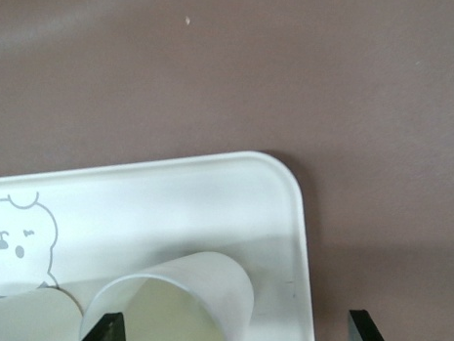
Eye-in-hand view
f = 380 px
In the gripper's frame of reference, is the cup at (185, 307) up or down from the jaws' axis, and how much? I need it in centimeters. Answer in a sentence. The TCP, moving up or down in the gripper's own frame to center on the cup at (185, 307), needs to go 2.3 centimeters down.
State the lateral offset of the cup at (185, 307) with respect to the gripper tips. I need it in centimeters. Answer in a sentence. The side-to-side move that centers the gripper on the cup at (185, 307) is 3.3 centimeters left.
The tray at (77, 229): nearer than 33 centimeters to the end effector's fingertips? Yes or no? yes
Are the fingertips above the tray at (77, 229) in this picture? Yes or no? No.
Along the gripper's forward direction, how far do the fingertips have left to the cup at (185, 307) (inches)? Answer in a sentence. To be level with the cup at (185, 307), the gripper must still advance 2.3 inches.
